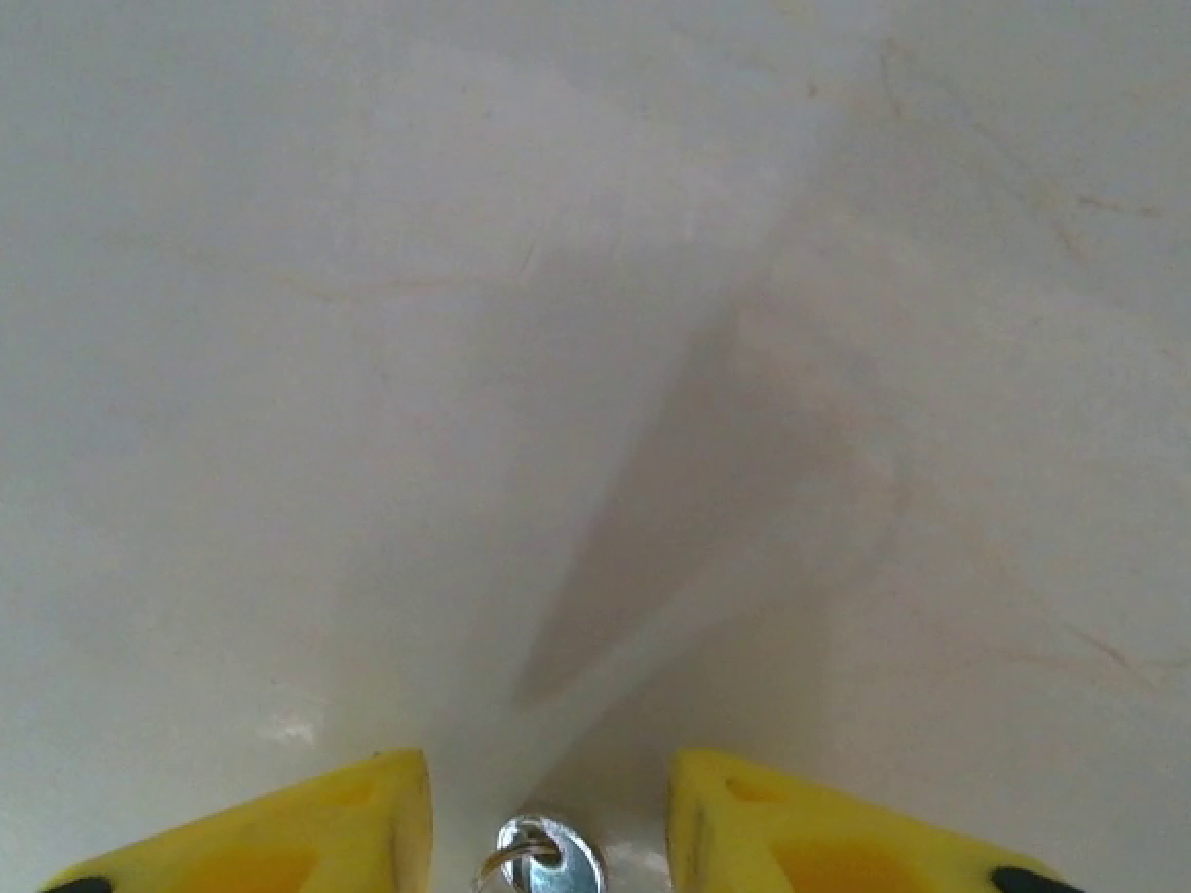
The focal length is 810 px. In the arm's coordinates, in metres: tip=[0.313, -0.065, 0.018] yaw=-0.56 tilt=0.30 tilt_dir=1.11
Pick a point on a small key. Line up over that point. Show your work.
Small key: at (563, 887)
Where the gripper would land: (548, 784)
Error right in the image ≈ 0.002 m
Error up in the image ≈ -0.012 m
Image right, in the arm's axes = (cos(yaw), sin(yaw)) = (cos(-0.56), sin(-0.56)) = (0.847, -0.531)
Image up, in the arm's axes = (-sin(yaw), cos(yaw)) = (0.531, 0.847)
Move = error right · image right + error up · image up = 0.002 · (0.847, -0.531) + (-0.012) · (0.531, 0.847) = (-0.005, -0.011) m
Goal = tip + move = (0.313, -0.065) + (-0.005, -0.011) = (0.308, -0.076) m
Distance to move = √((-0.005)² + (-0.011)²) = 0.012 m
Already lined up (within 0.02 m)? 0.012 < 0.02, so yes
